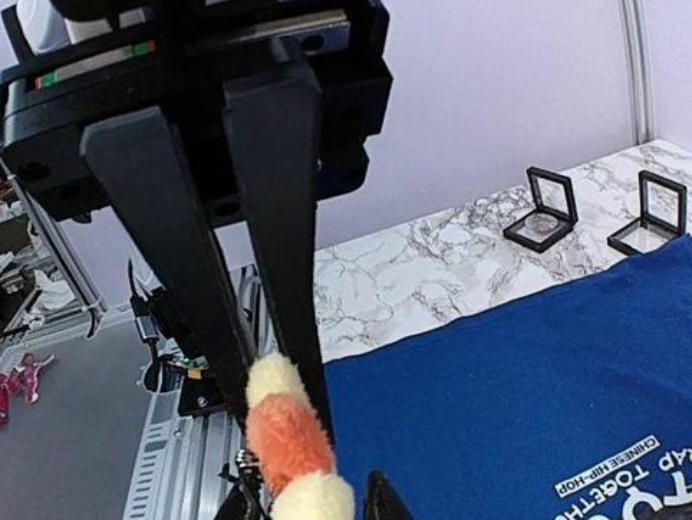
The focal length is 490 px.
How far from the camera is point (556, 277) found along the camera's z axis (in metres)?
0.53

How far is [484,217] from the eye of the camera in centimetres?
69.1

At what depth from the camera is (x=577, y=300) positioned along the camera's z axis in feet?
1.60

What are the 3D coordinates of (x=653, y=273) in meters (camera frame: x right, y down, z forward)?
(0.342, 0.018, 0.471)

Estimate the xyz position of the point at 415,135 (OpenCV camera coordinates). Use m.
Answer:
(0.107, -0.187, 0.725)

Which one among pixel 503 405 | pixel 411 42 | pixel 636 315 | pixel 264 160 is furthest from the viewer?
pixel 411 42

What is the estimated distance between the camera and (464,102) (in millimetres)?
709

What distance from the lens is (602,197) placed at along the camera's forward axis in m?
0.64

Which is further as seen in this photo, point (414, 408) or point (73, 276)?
point (73, 276)

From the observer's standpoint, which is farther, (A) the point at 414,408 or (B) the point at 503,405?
(A) the point at 414,408

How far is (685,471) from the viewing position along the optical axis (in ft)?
0.95

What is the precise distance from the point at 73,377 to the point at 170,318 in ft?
0.95

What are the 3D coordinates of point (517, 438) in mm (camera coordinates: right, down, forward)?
(145, 149, 376)

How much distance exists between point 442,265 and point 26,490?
0.60m

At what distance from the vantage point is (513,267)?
0.57m

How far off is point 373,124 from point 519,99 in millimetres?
670

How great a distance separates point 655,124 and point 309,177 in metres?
0.87

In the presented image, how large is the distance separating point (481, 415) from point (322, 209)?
1.457ft

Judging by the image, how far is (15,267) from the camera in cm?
114.0

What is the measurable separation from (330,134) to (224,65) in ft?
0.15

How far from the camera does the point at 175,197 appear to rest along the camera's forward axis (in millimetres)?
89

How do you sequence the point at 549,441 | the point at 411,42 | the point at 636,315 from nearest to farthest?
the point at 549,441, the point at 636,315, the point at 411,42
